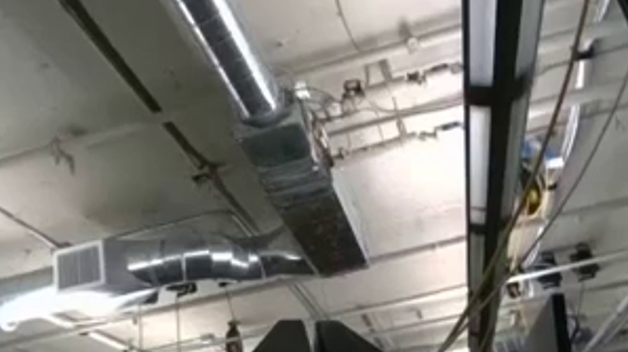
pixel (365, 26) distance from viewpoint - 8.6 ft
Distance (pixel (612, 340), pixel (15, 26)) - 14.0 ft
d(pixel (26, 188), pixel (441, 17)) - 6.6 ft
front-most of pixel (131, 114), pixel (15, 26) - pixel (15, 26)
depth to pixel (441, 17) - 8.8 ft
